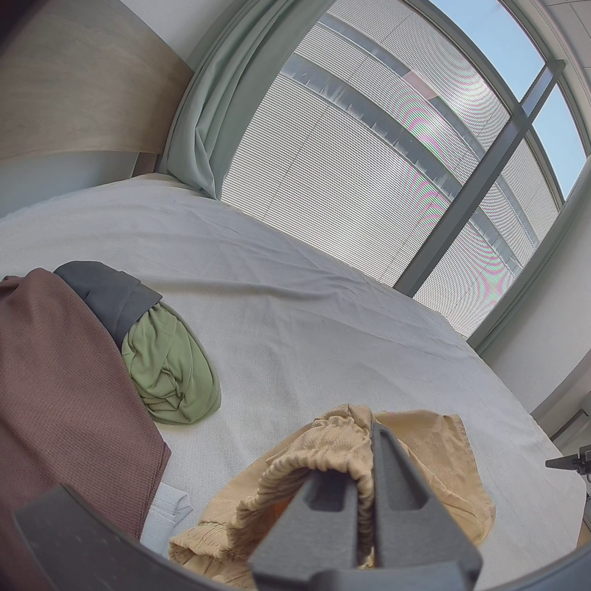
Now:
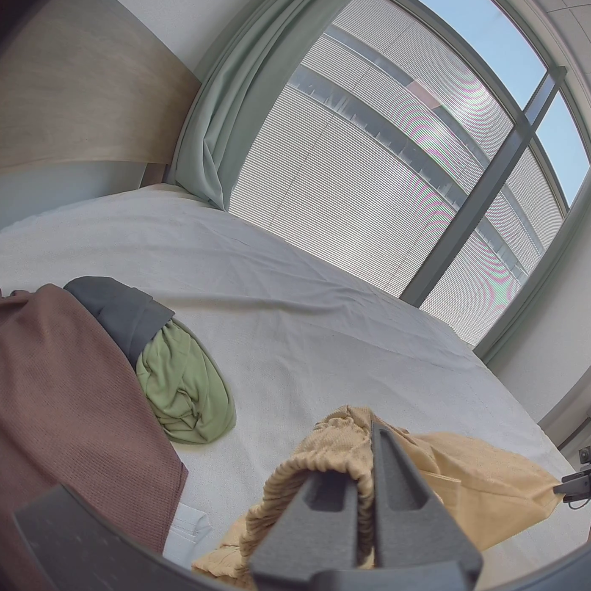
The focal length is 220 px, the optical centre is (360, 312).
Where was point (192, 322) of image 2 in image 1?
[179, 305]
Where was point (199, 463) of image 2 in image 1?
[182, 443]
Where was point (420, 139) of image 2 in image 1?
[416, 130]
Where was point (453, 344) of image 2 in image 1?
[446, 333]
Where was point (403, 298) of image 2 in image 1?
[396, 288]
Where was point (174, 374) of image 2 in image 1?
[159, 354]
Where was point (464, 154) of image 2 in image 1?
[460, 145]
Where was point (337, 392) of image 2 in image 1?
[326, 376]
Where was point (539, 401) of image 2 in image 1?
[533, 391]
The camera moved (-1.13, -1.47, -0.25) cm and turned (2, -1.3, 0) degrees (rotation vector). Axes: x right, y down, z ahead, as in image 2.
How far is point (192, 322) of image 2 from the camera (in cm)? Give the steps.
In image 1: (179, 305)
Lens distortion: too large to triangulate
Depth by eye ≈ 28.4 cm
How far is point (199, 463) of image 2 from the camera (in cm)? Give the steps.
In image 1: (182, 443)
Lens distortion: too large to triangulate
Depth by eye ≈ 15.3 cm
